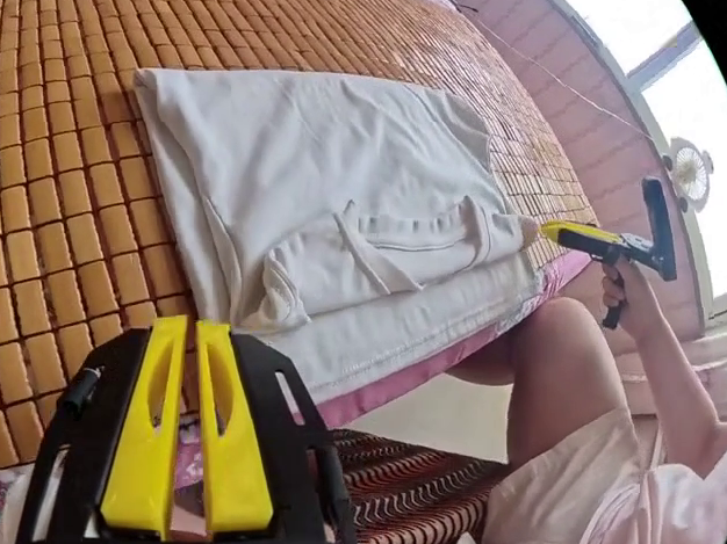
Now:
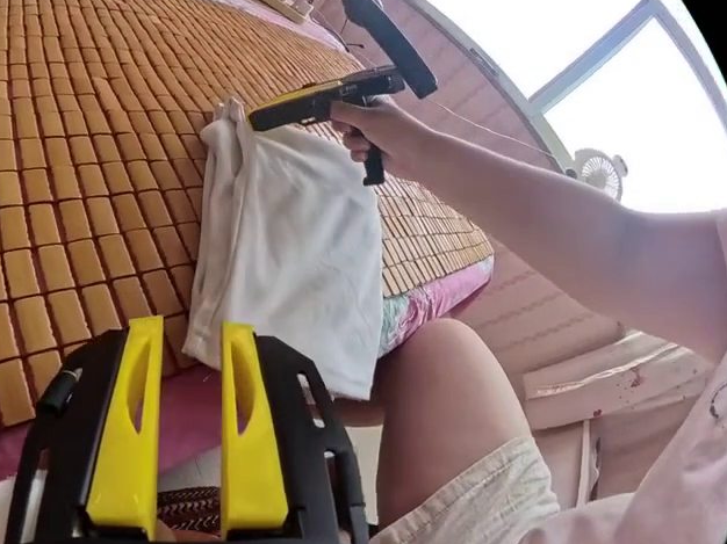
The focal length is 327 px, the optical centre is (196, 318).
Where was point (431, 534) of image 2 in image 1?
[553, 468]
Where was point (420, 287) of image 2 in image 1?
[541, 267]
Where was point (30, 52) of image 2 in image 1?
[222, 22]
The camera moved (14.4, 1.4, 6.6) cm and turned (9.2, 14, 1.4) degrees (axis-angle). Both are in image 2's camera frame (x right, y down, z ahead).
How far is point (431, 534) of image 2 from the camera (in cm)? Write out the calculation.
Same point in image 1: (553, 468)
Lens distortion: too large to triangulate
Depth: about 19.6 cm
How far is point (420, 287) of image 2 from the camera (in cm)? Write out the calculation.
Same point in image 1: (541, 267)
Lens distortion: too large to triangulate
Depth: about 42.7 cm
